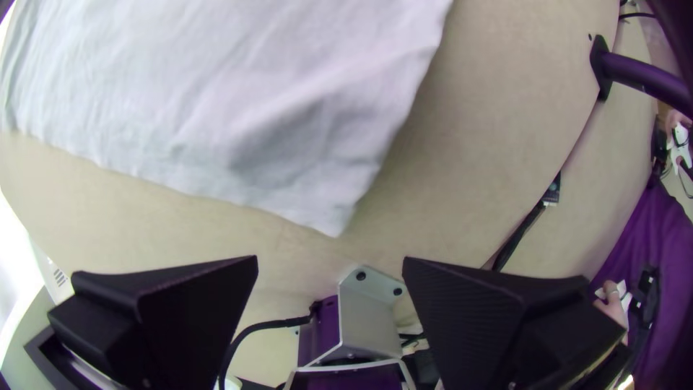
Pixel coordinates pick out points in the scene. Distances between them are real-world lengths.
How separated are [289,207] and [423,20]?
13.6cm

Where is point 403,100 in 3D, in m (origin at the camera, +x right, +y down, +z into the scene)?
(0.035, -0.047, 0.108)

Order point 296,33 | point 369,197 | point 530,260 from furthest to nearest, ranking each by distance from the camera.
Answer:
point 530,260 > point 369,197 > point 296,33

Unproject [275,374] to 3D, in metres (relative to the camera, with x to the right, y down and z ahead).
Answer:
(-0.079, 0.255, 0.293)

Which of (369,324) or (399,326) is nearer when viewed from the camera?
(369,324)

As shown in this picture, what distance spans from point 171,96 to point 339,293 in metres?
0.179

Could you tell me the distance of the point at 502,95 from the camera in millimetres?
120

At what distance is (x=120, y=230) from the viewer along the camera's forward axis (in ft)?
0.546

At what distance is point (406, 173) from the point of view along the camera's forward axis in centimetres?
14.7

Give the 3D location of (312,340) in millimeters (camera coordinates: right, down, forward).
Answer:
(-13, 112, 175)

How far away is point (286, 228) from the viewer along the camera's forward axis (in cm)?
16.5

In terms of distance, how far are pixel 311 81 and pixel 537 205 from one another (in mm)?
205

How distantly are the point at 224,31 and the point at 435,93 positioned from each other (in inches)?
4.76

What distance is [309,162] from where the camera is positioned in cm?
13.1

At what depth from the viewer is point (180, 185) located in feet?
0.480

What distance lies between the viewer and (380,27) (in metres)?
0.105

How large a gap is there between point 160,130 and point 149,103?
0.064 feet

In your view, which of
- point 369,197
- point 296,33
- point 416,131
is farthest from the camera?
point 369,197

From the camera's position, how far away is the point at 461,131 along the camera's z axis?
0.133 meters

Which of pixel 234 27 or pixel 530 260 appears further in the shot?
pixel 530 260

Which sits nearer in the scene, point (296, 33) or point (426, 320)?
point (426, 320)

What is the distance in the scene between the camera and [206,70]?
4.38 inches

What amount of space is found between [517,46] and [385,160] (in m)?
0.124
